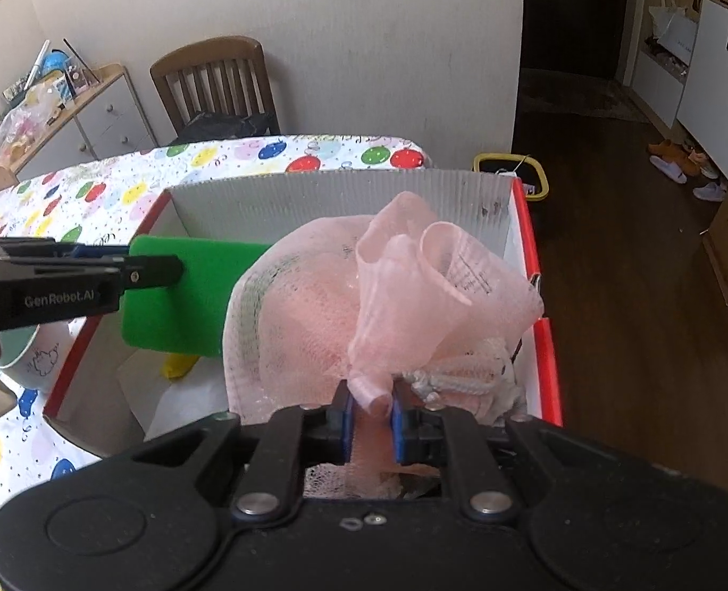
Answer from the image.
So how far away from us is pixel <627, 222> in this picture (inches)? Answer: 51.4in
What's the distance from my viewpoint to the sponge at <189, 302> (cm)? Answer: 20.6cm
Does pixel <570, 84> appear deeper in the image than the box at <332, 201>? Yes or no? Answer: Yes
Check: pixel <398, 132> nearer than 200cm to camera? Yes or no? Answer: Yes
